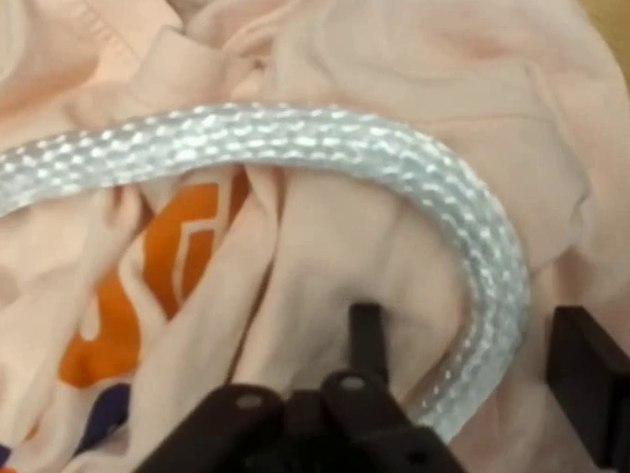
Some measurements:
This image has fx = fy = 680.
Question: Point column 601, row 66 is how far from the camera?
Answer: 6.5 inches

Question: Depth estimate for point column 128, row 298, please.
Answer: 5.8 inches

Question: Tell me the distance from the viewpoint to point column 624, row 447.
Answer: 5.0 inches

